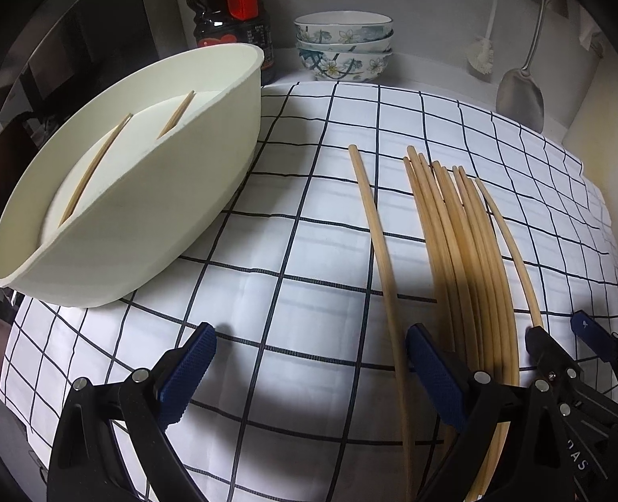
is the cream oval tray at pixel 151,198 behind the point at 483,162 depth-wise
no
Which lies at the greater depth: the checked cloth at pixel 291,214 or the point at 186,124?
checked cloth at pixel 291,214
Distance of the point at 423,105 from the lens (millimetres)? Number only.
203
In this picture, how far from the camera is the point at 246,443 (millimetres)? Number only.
85
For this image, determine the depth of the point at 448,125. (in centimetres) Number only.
19.7
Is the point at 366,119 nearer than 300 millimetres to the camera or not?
yes
